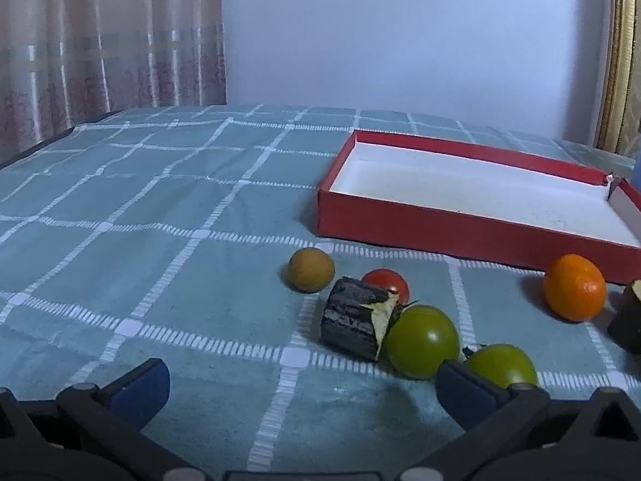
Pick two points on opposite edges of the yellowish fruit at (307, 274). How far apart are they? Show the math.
True size ≈ 2.6 cm
Endpoints: (300, 290), (321, 250)
Apparent size = √((321 − 300)² + (290 − 250)²) = 45 px
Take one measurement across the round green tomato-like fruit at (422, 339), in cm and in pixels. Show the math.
True size ≈ 3.3 cm
Endpoints: (392, 364), (449, 319)
Apparent size = √((449 − 392)² + (364 − 319)²) = 73 px
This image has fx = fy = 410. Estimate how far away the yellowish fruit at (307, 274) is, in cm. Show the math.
Depth = focal length × true size ÷ apparent size = 410 × 2.6 ÷ 45 = 23.7 cm
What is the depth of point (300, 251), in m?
0.232
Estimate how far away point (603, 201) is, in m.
0.369
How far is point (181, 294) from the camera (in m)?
0.228
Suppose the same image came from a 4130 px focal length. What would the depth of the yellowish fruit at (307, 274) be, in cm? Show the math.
Depth = focal length × true size ÷ apparent size = 4130 × 2.6 ÷ 45 = 238.6 cm
